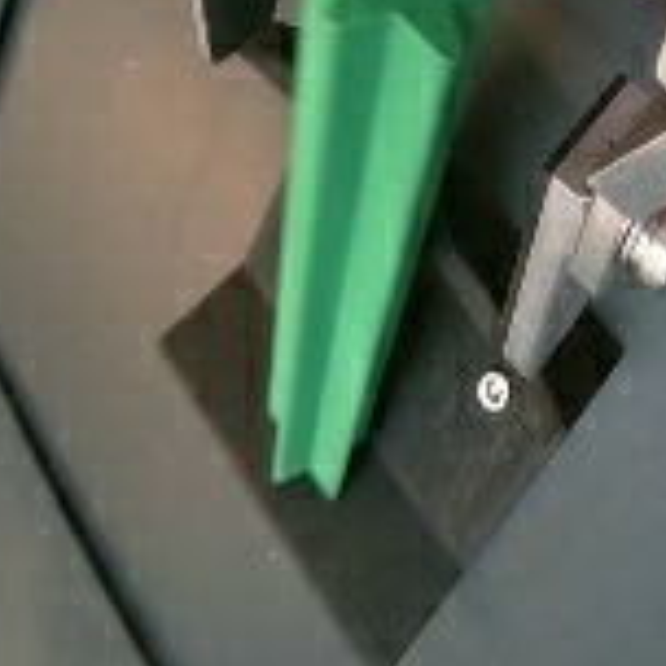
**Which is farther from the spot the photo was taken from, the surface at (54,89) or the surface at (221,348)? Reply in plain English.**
Between the surface at (54,89) and the surface at (221,348), the greater distance from the camera belongs to the surface at (54,89).

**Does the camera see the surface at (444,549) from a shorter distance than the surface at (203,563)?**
Yes

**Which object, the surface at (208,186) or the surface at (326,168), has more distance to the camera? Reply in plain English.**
Measured from the camera, the farther of the surface at (208,186) and the surface at (326,168) is the surface at (208,186).

